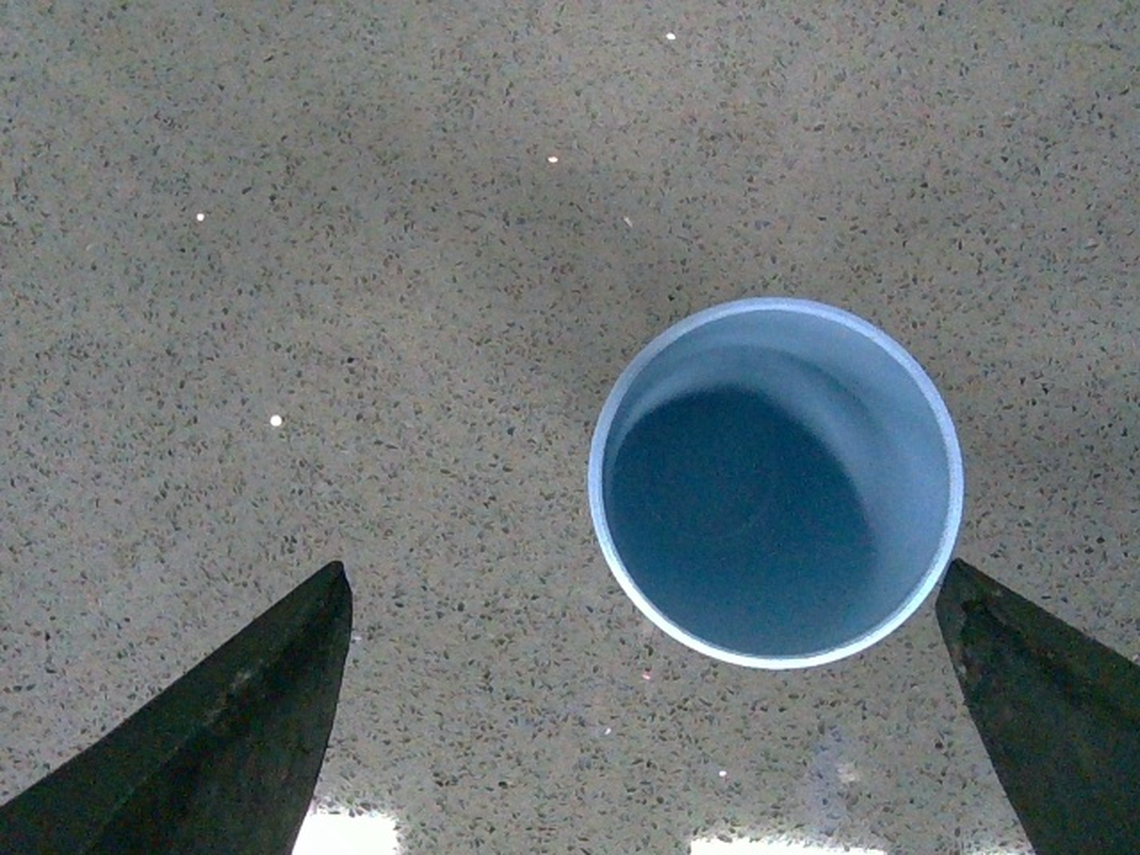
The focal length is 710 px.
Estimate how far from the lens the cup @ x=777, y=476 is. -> 24.5 cm
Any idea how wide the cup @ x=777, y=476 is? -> 7.7 cm
